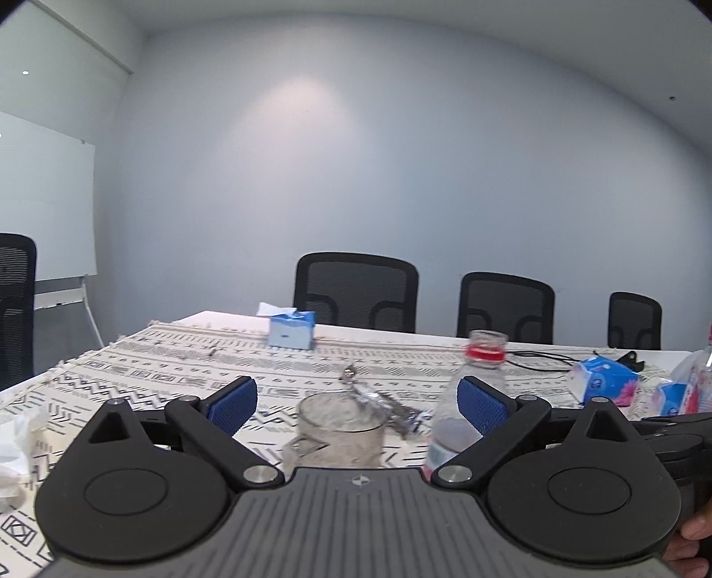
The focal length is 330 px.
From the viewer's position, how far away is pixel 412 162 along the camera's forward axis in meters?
1.81

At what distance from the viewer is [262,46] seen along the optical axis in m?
1.71

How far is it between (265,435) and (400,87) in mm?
2098

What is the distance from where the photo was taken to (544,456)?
0.200ft

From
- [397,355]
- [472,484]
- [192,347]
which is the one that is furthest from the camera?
[397,355]

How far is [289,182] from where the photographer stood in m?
1.81

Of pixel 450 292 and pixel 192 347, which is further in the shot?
pixel 450 292

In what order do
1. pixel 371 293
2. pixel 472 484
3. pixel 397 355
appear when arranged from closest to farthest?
pixel 472 484
pixel 397 355
pixel 371 293

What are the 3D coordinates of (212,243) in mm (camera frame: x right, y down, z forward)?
(-865, -351, 1815)

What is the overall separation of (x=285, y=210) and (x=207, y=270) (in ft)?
1.92

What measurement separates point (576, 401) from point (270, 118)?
2.06m

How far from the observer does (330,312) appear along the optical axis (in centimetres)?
119.4

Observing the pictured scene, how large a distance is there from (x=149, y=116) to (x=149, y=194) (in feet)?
2.03

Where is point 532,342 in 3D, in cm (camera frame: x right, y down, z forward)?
(73.5, 16.9, 125.1)

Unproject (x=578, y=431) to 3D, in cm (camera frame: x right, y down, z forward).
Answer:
(5.9, 3.5, 7.0)

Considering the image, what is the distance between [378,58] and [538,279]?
5.821ft

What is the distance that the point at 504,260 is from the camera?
185.5 centimetres

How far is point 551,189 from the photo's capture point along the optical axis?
5.909 feet

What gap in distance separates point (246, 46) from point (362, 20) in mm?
840

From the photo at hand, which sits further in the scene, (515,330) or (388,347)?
(515,330)

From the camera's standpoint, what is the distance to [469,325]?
128.4cm

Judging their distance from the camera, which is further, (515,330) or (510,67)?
(510,67)

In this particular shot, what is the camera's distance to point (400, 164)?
1.81 metres
